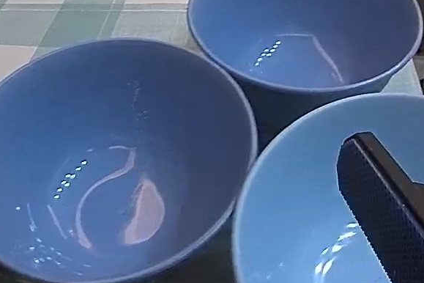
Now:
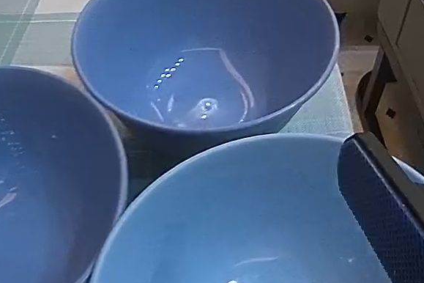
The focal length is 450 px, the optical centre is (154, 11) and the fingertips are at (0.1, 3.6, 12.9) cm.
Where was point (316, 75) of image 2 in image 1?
[400, 56]
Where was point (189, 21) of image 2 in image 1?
[280, 9]
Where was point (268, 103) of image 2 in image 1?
[356, 82]
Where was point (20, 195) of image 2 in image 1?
[136, 163]
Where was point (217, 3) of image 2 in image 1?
out of view
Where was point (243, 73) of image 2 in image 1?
[332, 56]
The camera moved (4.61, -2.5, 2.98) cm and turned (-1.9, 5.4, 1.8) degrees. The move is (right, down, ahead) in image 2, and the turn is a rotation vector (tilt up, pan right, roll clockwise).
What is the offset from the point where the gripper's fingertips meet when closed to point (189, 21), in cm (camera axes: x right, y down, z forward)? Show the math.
Match in image 1: (280, 9)
Lens distortion: too large to triangulate
Estimated depth ≈ 34.8 cm
Right of the camera = (x - centre x) · depth / focal length = (189 - 154) · 34.8 / 450 = 2.7 cm
Down from the camera = (y - centre y) · depth / focal length = (21 - 11) · 34.8 / 450 = 0.8 cm
Offset = (right, down, depth) - fingertips = (2.7, 0.8, 34.8) - (0.1, 3.6, 12.9) = (2.6, -2.8, 21.9) cm
If I closed now, would that point be between the fingertips? no
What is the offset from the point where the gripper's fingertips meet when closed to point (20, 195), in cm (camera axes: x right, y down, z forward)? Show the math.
Match in image 1: (136, 163)
Lens distortion: too large to triangulate
Estimated depth ≈ 26.3 cm
Right of the camera ≈ -8.6 cm
Down from the camera ≈ 11.8 cm
Offset = (right, down, depth) - fingertips = (-8.6, 11.8, 26.3) - (0.1, 3.6, 12.9) = (-8.7, 8.2, 13.4) cm
If I closed now, would that point be between the fingertips? no
